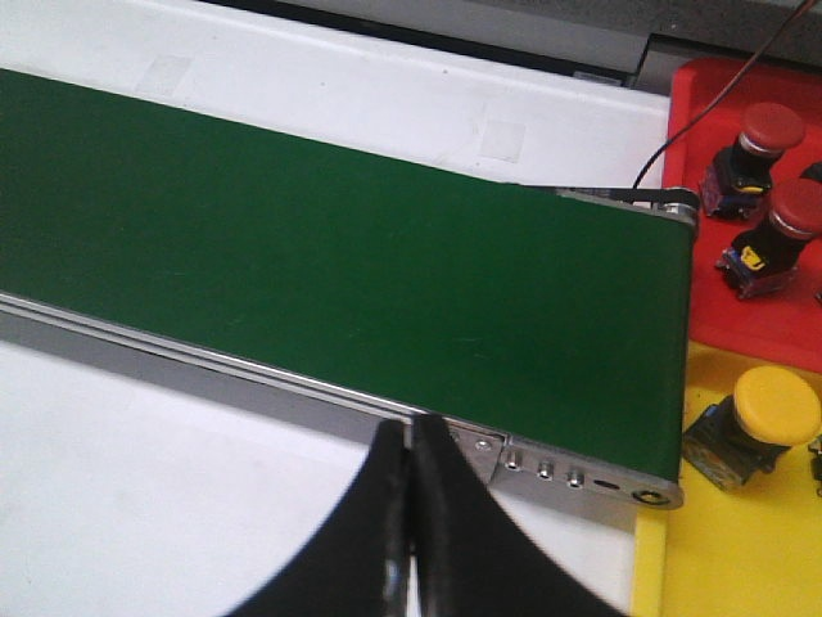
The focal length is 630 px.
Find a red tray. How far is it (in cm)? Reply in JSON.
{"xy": [777, 327], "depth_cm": 39.7}
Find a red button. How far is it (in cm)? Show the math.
Pixel: (772, 125)
Edge pixels: (743, 126), (804, 126)
Span in pixels = 804 - 743 = 61 px
Real span ≈ 3.5 cm
Distance = focal length × real span / span in pixels = 630 × 3.5 / 61 = 36.1 cm
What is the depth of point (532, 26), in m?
0.51
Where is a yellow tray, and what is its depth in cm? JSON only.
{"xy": [740, 552], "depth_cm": 32.7}
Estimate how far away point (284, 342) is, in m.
0.31
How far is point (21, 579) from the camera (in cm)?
31.8
